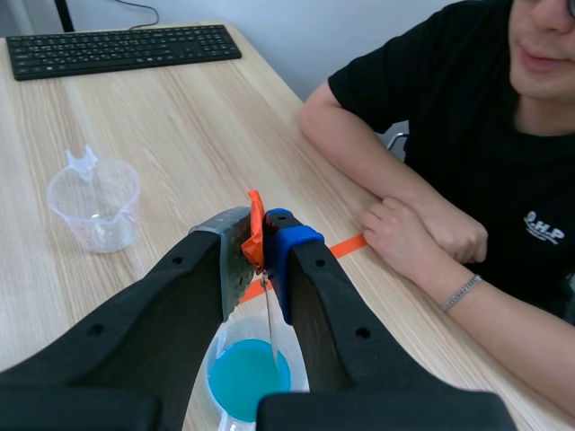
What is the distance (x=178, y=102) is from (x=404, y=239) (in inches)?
17.97

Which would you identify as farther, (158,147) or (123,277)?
(158,147)

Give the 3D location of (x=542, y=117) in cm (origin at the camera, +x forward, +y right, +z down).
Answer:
(42.3, 30.4, -11.8)

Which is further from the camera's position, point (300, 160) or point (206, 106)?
point (206, 106)

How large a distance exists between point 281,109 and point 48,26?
0.756 meters

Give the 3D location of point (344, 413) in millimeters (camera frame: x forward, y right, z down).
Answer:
(43, 6, 25)

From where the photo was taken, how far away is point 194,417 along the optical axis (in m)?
0.346

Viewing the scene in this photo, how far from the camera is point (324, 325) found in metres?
0.071

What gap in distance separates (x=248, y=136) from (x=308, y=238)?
53.5 centimetres

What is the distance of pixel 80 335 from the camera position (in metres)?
0.061

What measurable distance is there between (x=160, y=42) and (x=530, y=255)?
0.768 meters

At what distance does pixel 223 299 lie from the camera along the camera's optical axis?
10.9cm

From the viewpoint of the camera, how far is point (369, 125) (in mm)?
574

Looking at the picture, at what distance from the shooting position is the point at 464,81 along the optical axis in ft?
1.550

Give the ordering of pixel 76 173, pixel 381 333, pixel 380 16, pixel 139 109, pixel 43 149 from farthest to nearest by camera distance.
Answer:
pixel 380 16 → pixel 139 109 → pixel 43 149 → pixel 76 173 → pixel 381 333

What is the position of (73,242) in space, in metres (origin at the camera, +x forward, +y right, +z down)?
(0.434, -0.274, 0.036)

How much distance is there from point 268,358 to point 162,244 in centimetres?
20.1

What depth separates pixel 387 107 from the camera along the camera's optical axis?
0.545 m

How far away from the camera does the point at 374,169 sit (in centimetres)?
52.6

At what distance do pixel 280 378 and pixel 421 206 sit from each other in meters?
0.298

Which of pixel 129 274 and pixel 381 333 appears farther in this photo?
pixel 129 274

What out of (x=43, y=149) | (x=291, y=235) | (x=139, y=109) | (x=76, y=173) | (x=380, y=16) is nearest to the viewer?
(x=291, y=235)

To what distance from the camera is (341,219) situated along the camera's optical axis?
53.6 cm
